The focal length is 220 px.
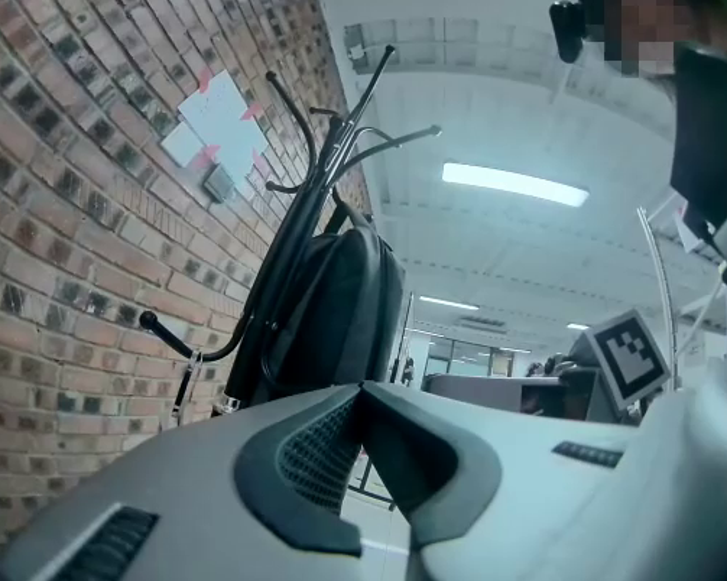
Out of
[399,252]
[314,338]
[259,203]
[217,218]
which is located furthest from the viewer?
[399,252]

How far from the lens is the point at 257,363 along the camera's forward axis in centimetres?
26.2

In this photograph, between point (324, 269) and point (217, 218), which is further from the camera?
point (217, 218)

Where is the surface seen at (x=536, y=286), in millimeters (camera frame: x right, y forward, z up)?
(2694, 2897, 34)

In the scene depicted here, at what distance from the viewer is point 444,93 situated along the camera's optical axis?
1.12m

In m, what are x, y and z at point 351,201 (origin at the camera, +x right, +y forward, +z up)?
(-0.080, 1.479, 0.635)

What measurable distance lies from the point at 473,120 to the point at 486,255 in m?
1.87

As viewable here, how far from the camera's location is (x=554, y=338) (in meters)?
3.63

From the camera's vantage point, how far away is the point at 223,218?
0.57 m

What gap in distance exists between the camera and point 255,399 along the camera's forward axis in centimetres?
25.4

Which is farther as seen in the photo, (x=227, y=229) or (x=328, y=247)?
(x=227, y=229)

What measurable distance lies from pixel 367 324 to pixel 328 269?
0.294ft

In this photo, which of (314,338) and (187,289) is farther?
(187,289)

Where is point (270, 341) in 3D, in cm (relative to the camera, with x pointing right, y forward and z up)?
(-12.2, 27.1, -6.9)

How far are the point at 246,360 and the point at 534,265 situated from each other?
3.46 m

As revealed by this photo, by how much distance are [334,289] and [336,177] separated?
0.701ft

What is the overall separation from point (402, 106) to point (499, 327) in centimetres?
385.5

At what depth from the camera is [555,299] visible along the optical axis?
285.9cm

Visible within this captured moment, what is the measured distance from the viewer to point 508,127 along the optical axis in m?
1.20

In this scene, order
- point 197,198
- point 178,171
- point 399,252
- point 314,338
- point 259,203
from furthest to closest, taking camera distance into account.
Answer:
point 399,252 > point 259,203 > point 197,198 > point 178,171 > point 314,338

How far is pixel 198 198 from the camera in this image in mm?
470

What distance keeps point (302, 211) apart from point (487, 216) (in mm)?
2382

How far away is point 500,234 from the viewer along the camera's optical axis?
2294mm
